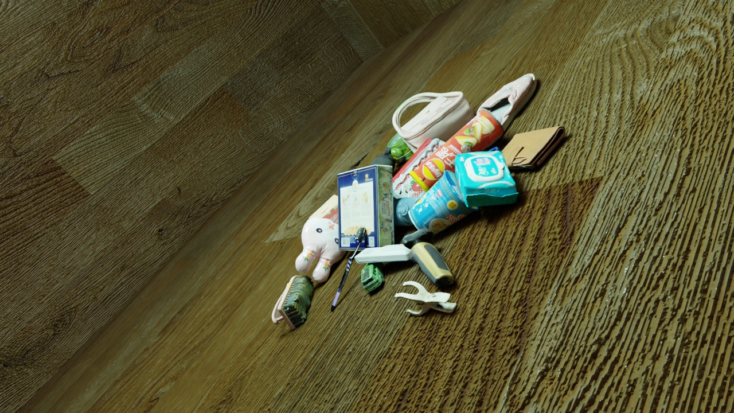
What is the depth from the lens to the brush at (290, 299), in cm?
117.7
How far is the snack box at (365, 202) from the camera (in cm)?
117.1
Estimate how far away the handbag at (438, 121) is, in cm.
142.7
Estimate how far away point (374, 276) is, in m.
1.030
